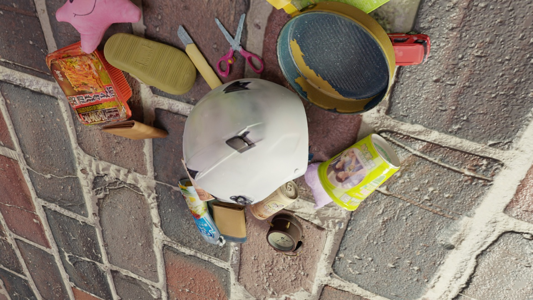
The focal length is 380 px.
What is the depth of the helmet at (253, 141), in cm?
68.2
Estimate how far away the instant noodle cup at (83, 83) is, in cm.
86.1
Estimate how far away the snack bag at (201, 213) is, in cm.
98.5
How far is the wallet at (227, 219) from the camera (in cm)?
99.3
